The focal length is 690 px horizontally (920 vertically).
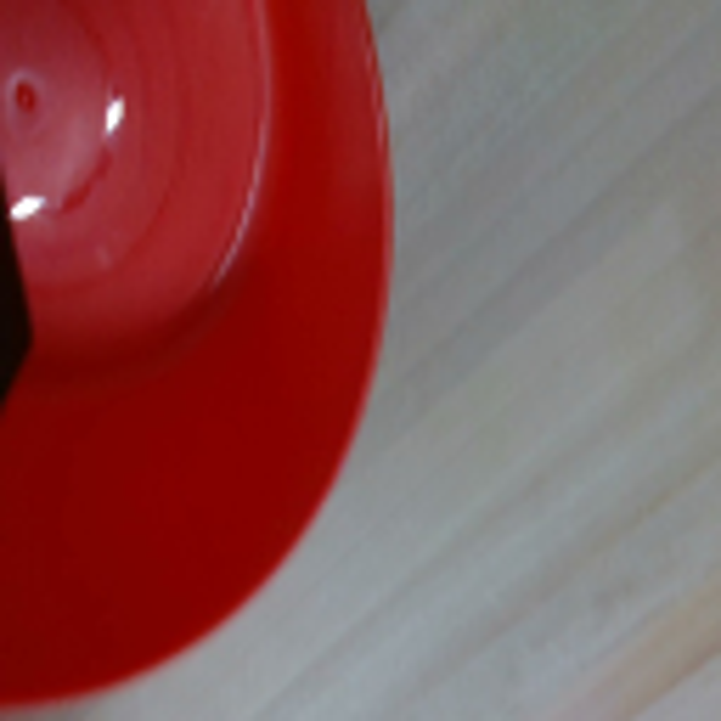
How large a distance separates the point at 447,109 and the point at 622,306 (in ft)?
0.20

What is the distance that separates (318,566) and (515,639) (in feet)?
0.23

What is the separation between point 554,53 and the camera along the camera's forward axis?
0.455 feet

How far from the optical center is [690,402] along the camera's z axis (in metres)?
0.18

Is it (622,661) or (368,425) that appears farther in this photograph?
(622,661)

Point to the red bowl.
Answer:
[171,312]

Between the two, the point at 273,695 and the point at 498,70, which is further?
the point at 273,695

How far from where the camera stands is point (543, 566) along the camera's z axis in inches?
7.98

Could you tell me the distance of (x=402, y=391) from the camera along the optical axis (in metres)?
0.17

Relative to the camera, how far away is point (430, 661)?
0.21m

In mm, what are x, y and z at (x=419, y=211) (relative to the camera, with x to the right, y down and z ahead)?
(12, -24, 148)

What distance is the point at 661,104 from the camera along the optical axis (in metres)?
0.15

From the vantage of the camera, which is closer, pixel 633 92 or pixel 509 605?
pixel 633 92

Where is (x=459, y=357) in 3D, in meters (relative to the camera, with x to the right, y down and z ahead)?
(0.023, 0.000, 0.165)

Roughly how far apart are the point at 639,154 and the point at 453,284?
4.4 cm

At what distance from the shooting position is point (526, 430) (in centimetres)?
17.9

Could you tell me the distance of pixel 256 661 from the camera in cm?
19.7

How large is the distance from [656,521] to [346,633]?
9.3cm
